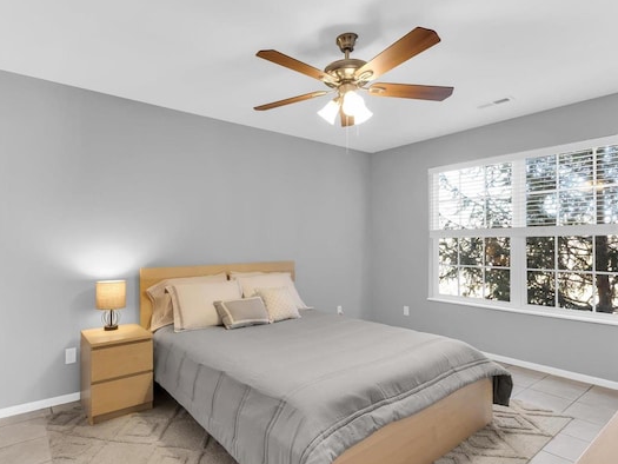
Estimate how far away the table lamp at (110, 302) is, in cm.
298.0
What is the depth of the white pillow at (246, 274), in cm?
391.2
